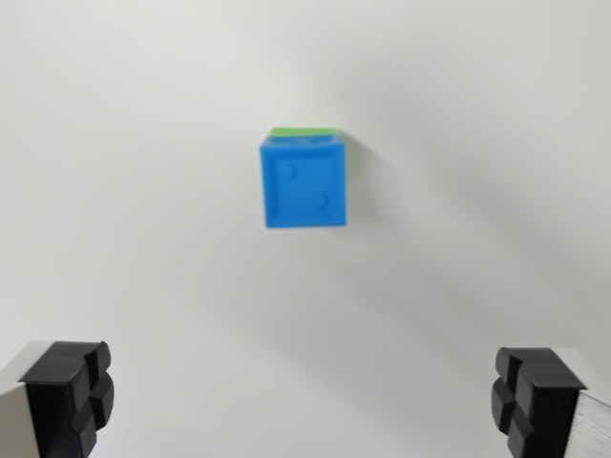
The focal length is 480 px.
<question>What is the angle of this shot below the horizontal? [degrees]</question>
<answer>roughly 74°</answer>
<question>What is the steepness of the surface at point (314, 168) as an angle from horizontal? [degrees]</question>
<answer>roughly 2°</answer>
